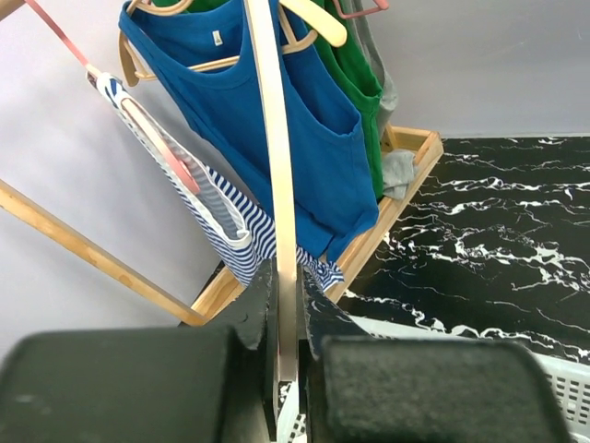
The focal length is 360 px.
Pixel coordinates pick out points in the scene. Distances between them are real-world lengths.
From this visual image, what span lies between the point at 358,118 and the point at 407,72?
1.119ft

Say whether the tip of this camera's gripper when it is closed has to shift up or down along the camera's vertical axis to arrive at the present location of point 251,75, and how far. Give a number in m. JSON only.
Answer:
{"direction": "up", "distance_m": 0.204}

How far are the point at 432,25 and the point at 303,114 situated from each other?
35.7 centimetres

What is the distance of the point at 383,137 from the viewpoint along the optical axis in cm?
75.3

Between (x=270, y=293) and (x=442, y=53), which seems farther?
(x=442, y=53)

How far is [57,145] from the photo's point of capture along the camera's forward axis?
55.6cm

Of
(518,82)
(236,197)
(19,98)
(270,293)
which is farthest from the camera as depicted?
(518,82)

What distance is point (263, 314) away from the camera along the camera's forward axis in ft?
0.285

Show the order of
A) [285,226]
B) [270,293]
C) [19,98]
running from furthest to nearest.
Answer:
1. [19,98]
2. [285,226]
3. [270,293]

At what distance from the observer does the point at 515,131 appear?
66.8 cm

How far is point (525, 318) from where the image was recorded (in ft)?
1.557

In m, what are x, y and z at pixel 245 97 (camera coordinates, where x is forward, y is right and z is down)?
(0.483, -0.068, -0.172)

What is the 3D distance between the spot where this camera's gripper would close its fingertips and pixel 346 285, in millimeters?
493

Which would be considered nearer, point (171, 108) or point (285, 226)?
point (285, 226)

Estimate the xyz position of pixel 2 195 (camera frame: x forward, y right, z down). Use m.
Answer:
(0.360, -0.298, -0.030)

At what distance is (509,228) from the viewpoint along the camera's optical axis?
0.562 meters

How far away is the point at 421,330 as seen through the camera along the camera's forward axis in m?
0.528

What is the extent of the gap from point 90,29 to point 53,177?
24.3cm

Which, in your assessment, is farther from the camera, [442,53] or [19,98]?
[442,53]

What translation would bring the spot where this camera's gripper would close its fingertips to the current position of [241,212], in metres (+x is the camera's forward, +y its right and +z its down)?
(0.238, -0.057, -0.032)

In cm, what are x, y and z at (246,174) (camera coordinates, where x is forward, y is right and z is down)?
(64.2, -8.9, -8.9)

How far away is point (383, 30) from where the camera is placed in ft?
2.216

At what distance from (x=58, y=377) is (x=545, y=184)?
2.290ft

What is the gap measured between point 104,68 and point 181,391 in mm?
685

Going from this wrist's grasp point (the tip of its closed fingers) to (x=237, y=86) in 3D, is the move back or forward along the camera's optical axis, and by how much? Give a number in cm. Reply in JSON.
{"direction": "forward", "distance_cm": 32.1}

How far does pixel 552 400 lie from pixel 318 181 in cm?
53.4

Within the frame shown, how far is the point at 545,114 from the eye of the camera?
2.093ft
